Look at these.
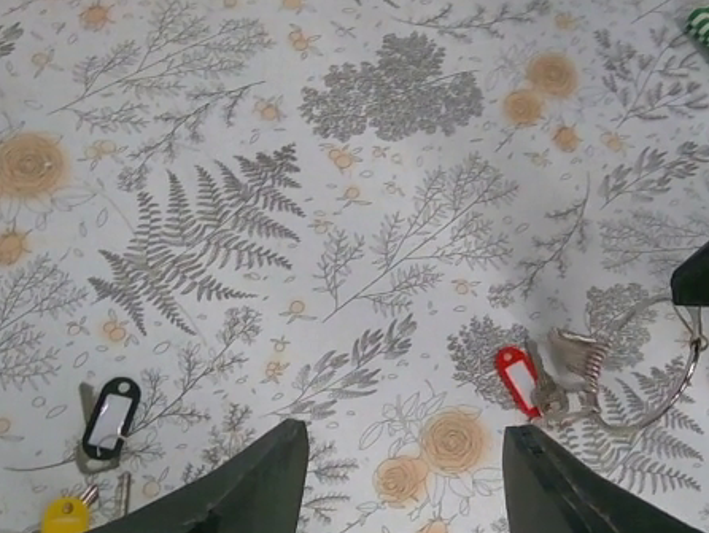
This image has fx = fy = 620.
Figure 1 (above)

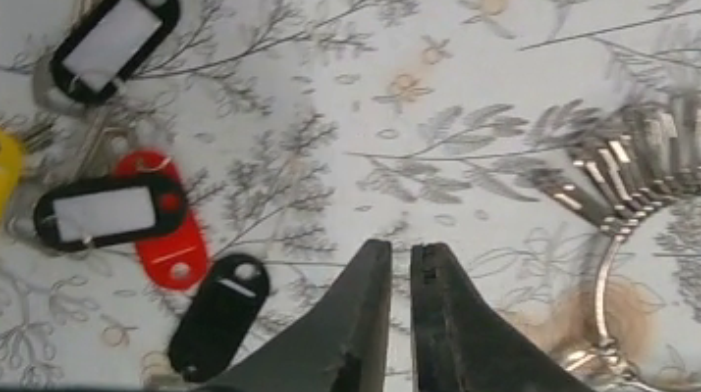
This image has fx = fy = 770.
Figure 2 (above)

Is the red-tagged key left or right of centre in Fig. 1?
Right.
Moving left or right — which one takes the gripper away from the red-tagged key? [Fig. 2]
Right.
